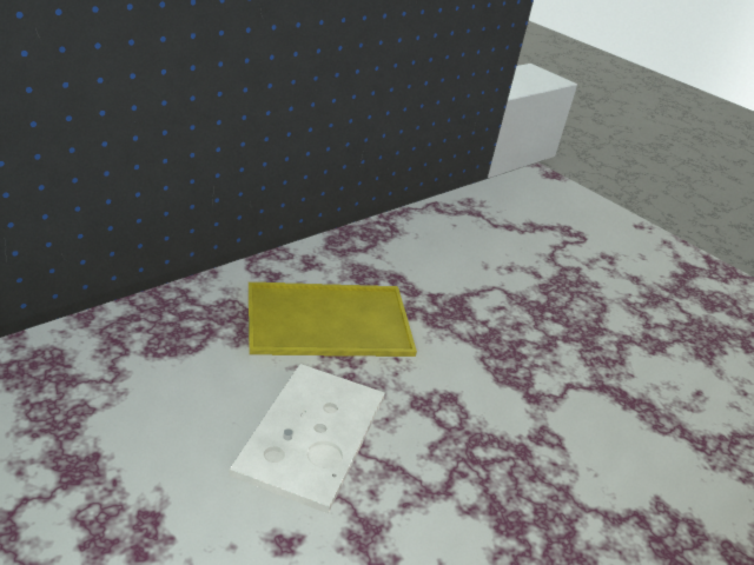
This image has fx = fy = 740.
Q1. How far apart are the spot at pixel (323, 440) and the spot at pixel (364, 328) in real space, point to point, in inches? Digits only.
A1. 9.7

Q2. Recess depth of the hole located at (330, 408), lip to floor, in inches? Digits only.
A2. 0.3

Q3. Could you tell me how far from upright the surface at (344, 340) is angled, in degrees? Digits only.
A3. 89

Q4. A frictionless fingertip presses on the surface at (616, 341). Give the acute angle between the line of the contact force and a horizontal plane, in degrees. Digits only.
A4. 90

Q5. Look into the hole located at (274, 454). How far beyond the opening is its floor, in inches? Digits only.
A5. 0.3

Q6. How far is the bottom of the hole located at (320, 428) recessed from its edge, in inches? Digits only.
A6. 0.3

